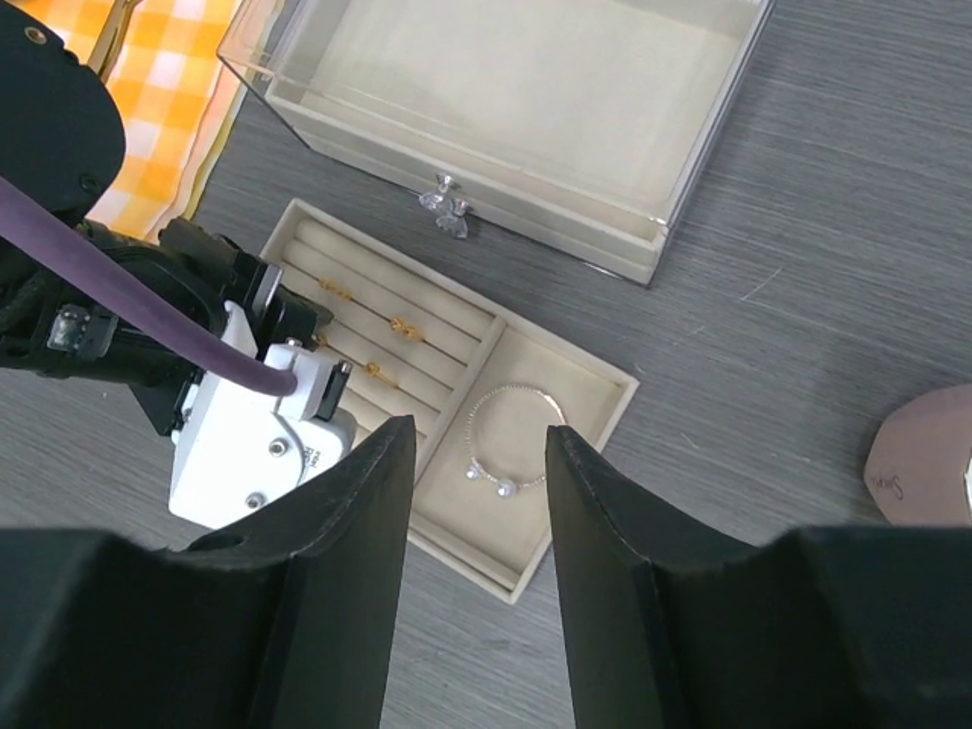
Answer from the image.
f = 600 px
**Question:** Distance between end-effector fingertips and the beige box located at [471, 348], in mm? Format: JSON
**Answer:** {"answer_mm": 190}

